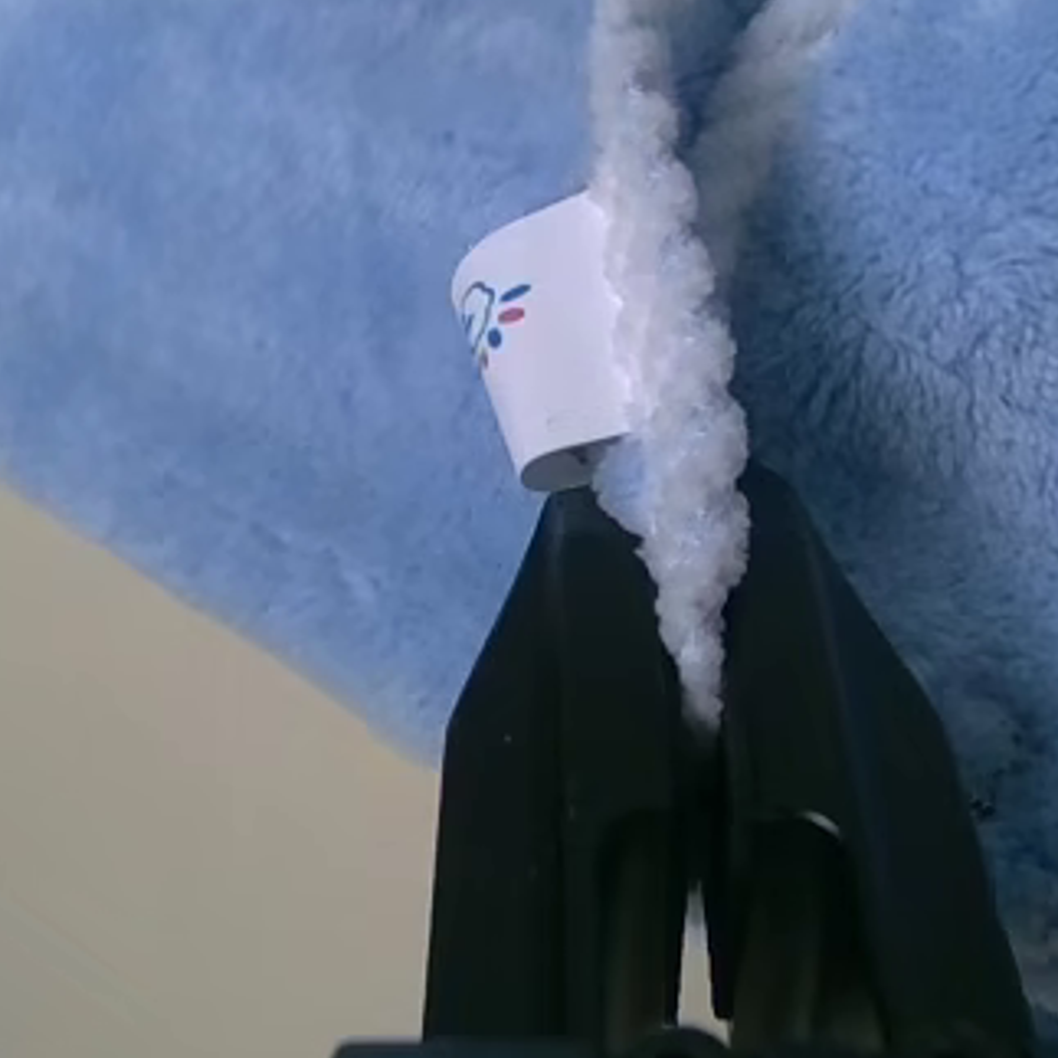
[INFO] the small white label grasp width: 14 mm
